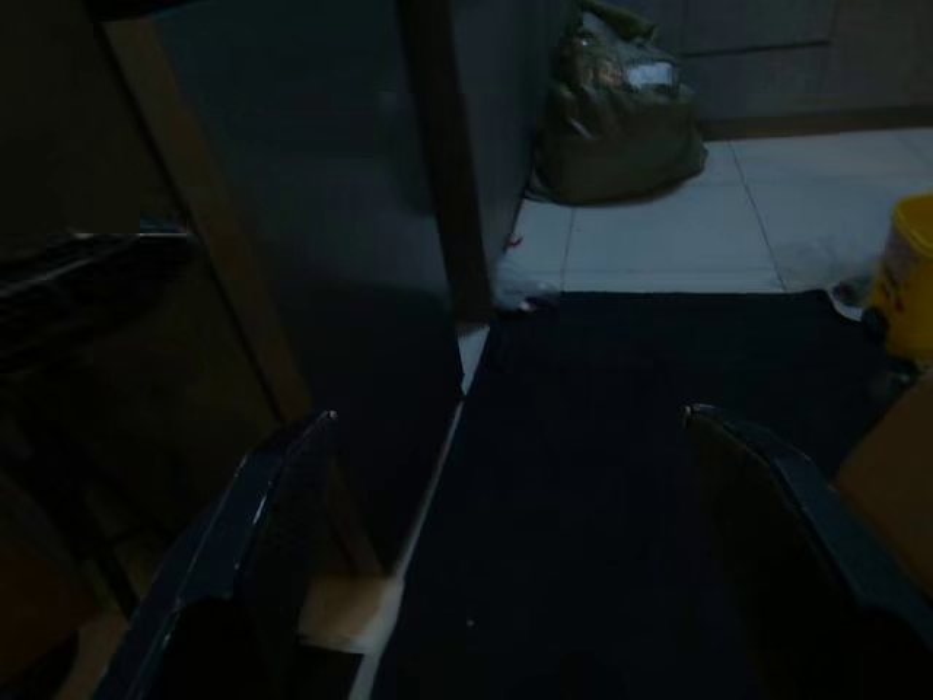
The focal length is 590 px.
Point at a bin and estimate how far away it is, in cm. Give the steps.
Pixel: (901, 295)
Opposite edges: (901, 201), (901, 358)
Span in pixels = 358 - 201 = 157 px
Real span ≈ 30.4 cm
Distance from the camera = focal length * real span / span in pixels = 590 * 30.4 / 157 = 114.2 cm
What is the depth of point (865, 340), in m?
1.214
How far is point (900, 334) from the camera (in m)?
1.146
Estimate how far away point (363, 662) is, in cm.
85.5
